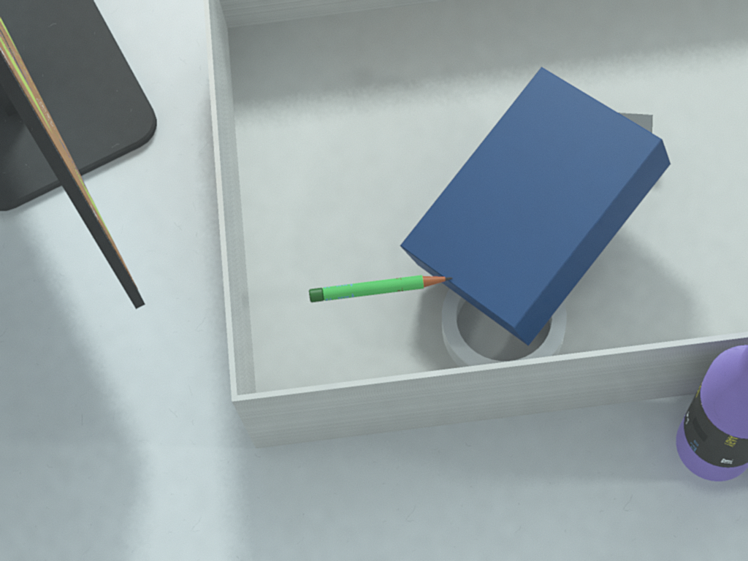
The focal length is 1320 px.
Range to the box located at x=537, y=204?
A) 101 centimetres
B) 328 centimetres
C) 182 centimetres
Answer:
A) 101 centimetres
Give me the depth of the pen located at x=373, y=288.
A) 59 centimetres
B) 34 centimetres
C) 171 centimetres
D) 100 centimetres
Answer:
D) 100 centimetres
the depth at pixel x=215, y=29?
A) 110 centimetres
B) 174 centimetres
Answer:
A) 110 centimetres
If you measured straight from pixel x=506, y=176 to the box located at x=537, y=204 with a ruler, what would you get? Roughly is fine.
Answer:
4 centimetres
How far is pixel x=362, y=342 away from pixel x=215, y=29?
A) 16 centimetres
B) 29 centimetres
C) 95 centimetres
D) 52 centimetres
Answer:
B) 29 centimetres
190 centimetres: is pixel x=543, y=215 farther than that from the camera?
A) Yes
B) No
Answer:
B) No
Where along the depth axis is pixel x=609, y=42, counting from the camera?
A) 306 centimetres
B) 117 centimetres
C) 72 centimetres
D) 189 centimetres
Answer:
B) 117 centimetres
Can you tell how far pixel x=506, y=176 is from the camera?
A) 15 centimetres
B) 54 centimetres
C) 102 centimetres
D) 28 centimetres
Answer:
C) 102 centimetres
